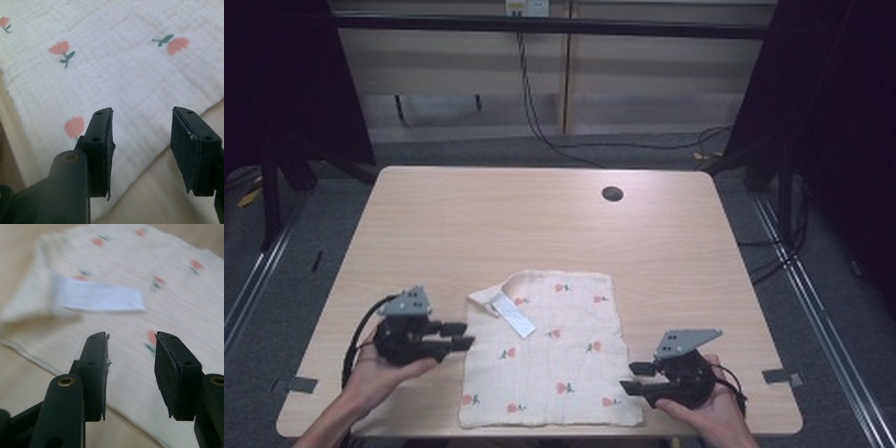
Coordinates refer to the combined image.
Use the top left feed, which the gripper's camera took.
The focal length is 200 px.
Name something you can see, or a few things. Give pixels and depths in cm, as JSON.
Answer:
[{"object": "cloth", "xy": [114, 60], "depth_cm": 15.8}]

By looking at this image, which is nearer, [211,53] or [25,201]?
[25,201]

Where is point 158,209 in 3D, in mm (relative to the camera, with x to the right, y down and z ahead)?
(25, 52, 106)

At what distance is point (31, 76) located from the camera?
16.9cm

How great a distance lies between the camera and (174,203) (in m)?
0.105

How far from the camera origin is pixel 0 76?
7.00 inches

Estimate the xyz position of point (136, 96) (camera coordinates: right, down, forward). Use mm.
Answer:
(17, -11, 139)

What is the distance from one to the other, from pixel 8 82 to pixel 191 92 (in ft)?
0.472

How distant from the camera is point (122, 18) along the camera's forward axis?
0.175 m

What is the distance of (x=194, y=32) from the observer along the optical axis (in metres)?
0.154

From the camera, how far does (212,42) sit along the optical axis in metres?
0.146

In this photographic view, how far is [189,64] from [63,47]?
10.5cm

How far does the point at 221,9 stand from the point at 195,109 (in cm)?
9.5

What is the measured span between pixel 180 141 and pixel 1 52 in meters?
0.181

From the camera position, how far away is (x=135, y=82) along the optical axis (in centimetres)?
14.4

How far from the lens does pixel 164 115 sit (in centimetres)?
12.9

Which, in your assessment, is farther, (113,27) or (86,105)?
(113,27)

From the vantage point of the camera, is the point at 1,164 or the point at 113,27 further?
the point at 1,164
